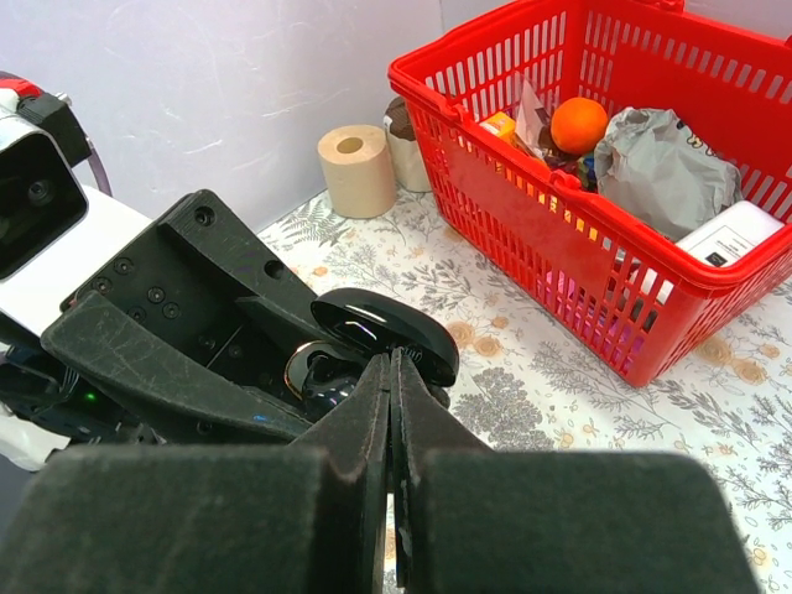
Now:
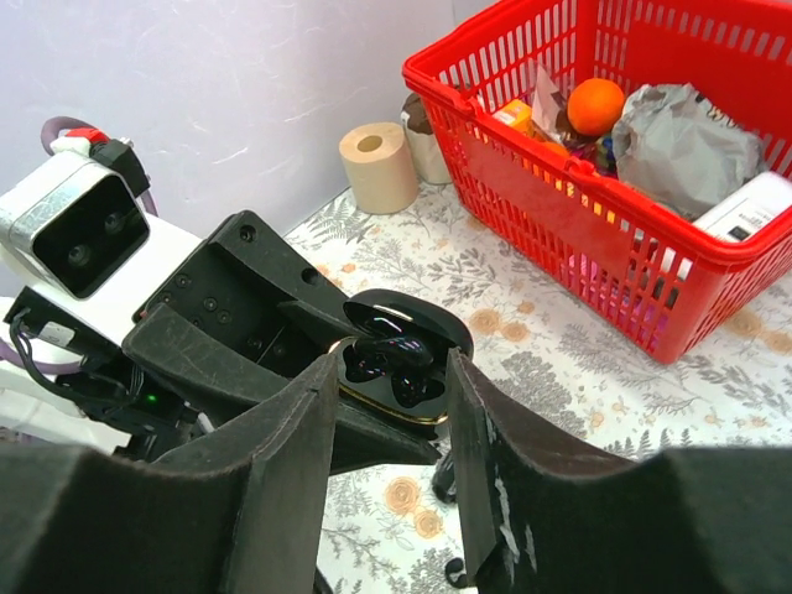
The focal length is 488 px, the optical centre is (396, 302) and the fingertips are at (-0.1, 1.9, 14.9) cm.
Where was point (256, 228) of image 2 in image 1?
[215, 210]
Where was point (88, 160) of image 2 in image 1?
[10, 114]
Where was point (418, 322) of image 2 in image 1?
[394, 327]
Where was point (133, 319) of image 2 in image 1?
[60, 308]
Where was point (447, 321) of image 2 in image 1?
[427, 327]
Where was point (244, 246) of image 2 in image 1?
[199, 231]
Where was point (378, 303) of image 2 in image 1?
[350, 304]
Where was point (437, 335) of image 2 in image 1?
[415, 343]
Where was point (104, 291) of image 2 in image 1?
[26, 273]
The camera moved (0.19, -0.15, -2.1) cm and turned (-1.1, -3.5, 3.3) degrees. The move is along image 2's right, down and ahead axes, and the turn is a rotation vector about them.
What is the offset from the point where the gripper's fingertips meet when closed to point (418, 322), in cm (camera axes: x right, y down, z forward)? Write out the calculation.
In image 1: (394, 327)
Lens distortion: small
Without the rotation = (394, 327) rotated by (1.1, 3.5, -3.3) degrees = (425, 317)
Shift in x = 425 - 418 = 7 px, too small to triangulate
Depth: about 17.1 cm
Right of the camera = (x - centre x) * depth / focal length = (418 - 396) * 17.1 / 488 = 0.8 cm
Down from the camera = (y - centre y) * depth / focal length = (322 - 302) * 17.1 / 488 = 0.7 cm
Offset = (right, down, depth) - fingertips = (0.8, 0.7, 17.1) - (-0.1, 1.9, 14.9) = (0.9, -1.2, 2.2) cm
If I closed now, would that point be between the fingertips? no
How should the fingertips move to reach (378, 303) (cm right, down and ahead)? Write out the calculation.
In image 1: (350, 304)
Lens distortion: small
Without the rotation = (350, 304) rotated by (1.1, 3.5, -3.3) degrees = (380, 296)
Shift in y = 296 - 303 = -7 px, too small to triangulate
Depth: about 17.9 cm
Right of the camera = (x - centre x) * depth / focal length = (378 - 396) * 17.9 / 488 = -0.7 cm
Down from the camera = (y - centre y) * depth / focal length = (303 - 302) * 17.9 / 488 = 0.0 cm
Offset = (right, down, depth) - fingertips = (-0.7, 0.0, 17.9) - (-0.1, 1.9, 14.9) = (-0.6, -1.9, 3.0) cm
If I closed now, would that point be between the fingertips? no
